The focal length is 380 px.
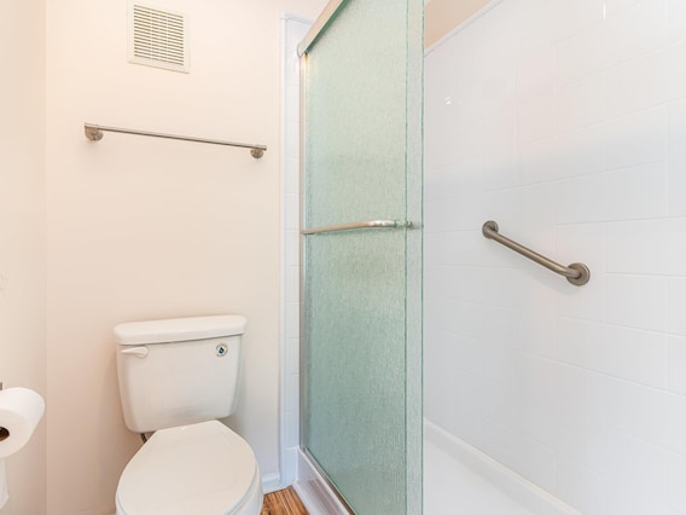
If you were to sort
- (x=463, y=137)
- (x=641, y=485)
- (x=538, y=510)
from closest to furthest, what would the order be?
(x=641, y=485), (x=538, y=510), (x=463, y=137)

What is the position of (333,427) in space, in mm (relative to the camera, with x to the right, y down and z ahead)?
(-33, 593, 1327)

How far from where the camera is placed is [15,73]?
96 cm

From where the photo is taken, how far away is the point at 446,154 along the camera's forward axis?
1.70 m

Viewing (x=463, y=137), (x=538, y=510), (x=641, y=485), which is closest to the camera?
(x=641, y=485)

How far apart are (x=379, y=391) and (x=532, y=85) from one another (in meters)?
1.13

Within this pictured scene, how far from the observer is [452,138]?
1658 mm

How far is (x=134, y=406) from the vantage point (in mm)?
1184

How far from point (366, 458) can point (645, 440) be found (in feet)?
2.42

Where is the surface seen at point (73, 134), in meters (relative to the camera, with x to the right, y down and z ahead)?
(-0.90, -0.41, 1.24)

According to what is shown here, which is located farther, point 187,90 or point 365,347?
point 187,90

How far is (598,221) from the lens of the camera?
1.14 metres

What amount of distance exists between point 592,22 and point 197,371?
5.30 ft

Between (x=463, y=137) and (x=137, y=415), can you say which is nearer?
(x=137, y=415)

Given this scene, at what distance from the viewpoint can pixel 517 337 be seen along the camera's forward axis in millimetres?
1387

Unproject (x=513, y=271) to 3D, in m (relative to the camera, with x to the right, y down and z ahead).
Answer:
(0.62, 0.05, 1.40)

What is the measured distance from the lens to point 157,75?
134cm

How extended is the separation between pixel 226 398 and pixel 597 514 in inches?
46.3

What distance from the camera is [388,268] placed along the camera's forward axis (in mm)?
1006

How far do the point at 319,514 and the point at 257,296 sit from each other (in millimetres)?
819

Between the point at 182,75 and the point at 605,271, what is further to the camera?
the point at 182,75

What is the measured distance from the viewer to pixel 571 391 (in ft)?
3.95

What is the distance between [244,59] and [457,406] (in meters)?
1.67
